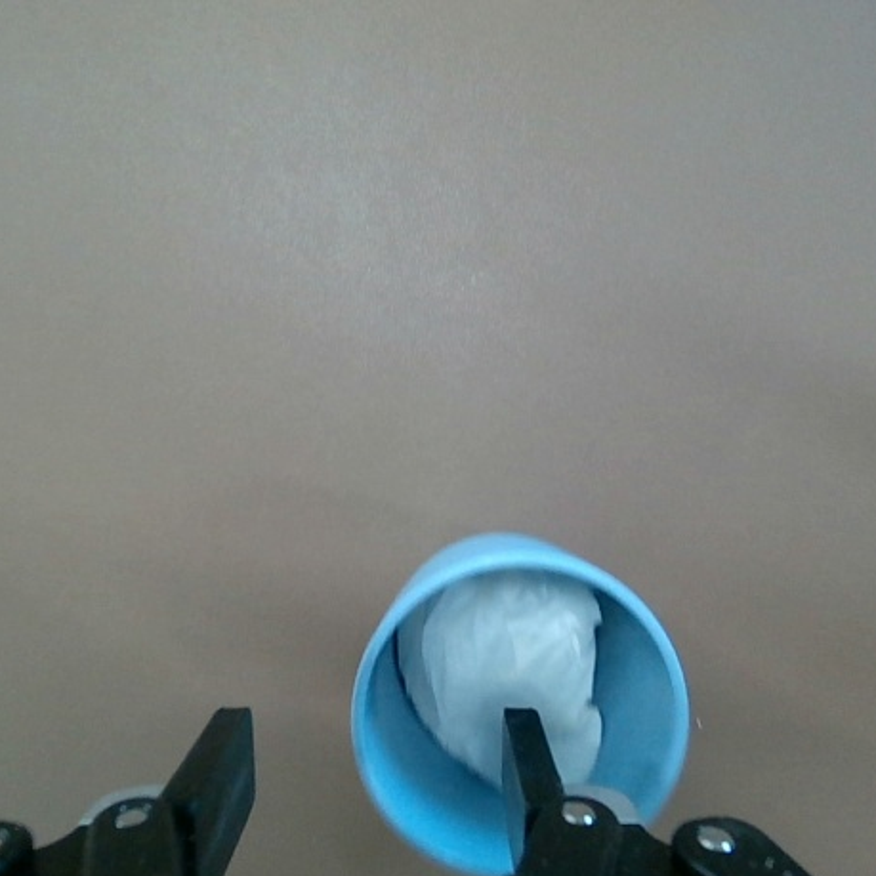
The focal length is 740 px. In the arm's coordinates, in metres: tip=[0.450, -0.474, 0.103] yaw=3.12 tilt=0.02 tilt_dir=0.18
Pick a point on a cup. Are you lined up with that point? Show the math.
Cup: at (439, 806)
Spot straight below the gripper: (379, 723)
Error right in the picture ≈ 0.013 m
Error up in the picture ≈ -0.022 m
Picture right, in the arm's axes = (cos(yaw), sin(yaw)) = (cos(3.12), sin(3.12)) = (-1.000, 0.022)
Picture up, in the arm's axes = (-sin(yaw), cos(yaw)) = (-0.022, -1.000)
Move = error right × picture right + error up × picture up = 0.013 × (-1.000, 0.022) + (-0.022) × (-0.022, -1.000) = (-0.013, 0.022) m
Goal = tip + move = (0.450, -0.474) + (-0.013, 0.022) = (0.437, -0.452) m
Distance to move = √((-0.013)² + 0.022²) = 0.026 m
Lined up (within 0.02 m)? 0.026 ≥ 0.02, so no
